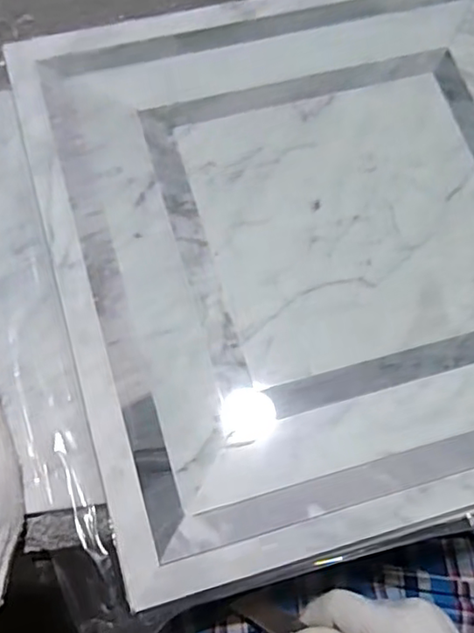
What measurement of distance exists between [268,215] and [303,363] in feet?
0.350

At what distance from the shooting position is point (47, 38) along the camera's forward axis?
0.479 metres

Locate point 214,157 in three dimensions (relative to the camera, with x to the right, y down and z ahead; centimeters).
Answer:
(-1.5, -10.7, 44.3)

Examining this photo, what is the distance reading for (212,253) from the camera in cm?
41.2

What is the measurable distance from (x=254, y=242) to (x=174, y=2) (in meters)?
0.244

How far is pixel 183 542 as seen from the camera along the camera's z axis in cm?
34.0

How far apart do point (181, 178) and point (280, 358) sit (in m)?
0.145

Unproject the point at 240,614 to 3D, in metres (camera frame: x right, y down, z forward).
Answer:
(0.003, 0.204, 0.405)

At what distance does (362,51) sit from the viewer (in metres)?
0.486

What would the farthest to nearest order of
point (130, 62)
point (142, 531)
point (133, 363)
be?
point (130, 62), point (133, 363), point (142, 531)

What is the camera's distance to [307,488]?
1.155 ft

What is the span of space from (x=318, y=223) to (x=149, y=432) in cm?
18.0

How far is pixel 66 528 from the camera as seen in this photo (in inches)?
14.25

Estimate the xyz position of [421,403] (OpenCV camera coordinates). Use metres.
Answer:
(0.113, 0.055, 0.374)

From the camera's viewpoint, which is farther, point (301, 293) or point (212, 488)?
point (301, 293)

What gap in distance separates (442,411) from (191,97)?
0.281 metres

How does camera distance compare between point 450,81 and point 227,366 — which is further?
point 450,81

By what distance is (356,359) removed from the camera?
0.381 meters

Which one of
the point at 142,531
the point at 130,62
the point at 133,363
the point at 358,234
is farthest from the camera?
the point at 130,62

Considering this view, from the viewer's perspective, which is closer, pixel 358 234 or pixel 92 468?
pixel 92 468

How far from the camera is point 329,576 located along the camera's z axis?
0.440m

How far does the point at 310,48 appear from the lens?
0.485 meters

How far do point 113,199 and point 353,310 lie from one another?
0.576 feet
